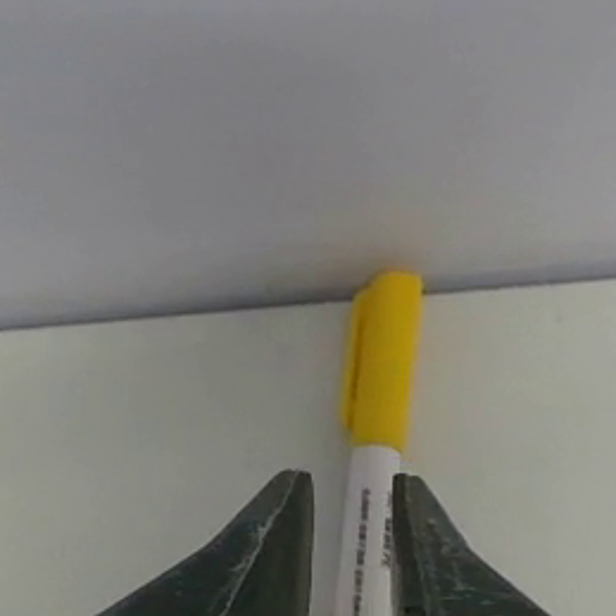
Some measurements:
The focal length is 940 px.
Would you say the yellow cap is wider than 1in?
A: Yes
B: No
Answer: B
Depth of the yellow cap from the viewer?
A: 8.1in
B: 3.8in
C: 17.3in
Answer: A
